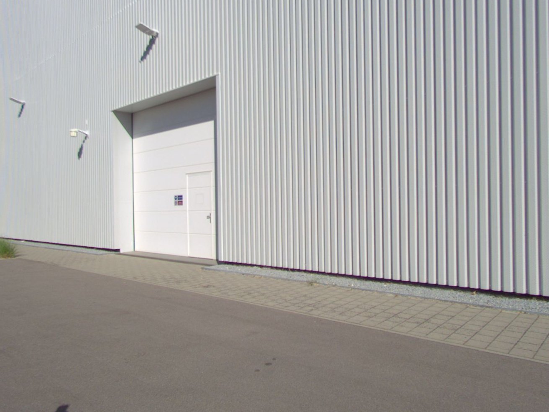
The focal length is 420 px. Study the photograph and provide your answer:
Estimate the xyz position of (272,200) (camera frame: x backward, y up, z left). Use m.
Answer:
(-8.54, 0.10, 0.04)

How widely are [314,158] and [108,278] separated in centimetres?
481

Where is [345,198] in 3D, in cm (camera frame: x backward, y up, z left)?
(-738, 13, -126)

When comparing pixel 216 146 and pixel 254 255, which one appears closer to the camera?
pixel 254 255

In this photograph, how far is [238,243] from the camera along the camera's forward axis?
9.22m

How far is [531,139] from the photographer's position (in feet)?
18.0

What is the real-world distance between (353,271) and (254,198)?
2.69 m

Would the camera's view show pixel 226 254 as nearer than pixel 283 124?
No

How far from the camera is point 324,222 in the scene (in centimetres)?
768

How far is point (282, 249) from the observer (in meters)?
8.38

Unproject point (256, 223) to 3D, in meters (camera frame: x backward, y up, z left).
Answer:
(-8.84, -0.37, 0.37)

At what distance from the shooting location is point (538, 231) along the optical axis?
541 cm

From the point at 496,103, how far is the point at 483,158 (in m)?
0.73

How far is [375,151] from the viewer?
6.99 m

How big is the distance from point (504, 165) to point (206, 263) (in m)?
7.11

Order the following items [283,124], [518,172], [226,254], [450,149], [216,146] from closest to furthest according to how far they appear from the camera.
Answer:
[518,172], [450,149], [283,124], [226,254], [216,146]

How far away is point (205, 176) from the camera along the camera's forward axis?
1100 centimetres

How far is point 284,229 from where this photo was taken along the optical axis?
832 centimetres

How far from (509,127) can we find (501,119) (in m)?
0.18

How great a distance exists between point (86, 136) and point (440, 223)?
1213cm

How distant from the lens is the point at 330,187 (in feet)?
24.9

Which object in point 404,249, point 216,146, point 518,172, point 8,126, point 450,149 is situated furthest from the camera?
point 8,126

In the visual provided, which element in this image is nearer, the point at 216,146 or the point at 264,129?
the point at 264,129
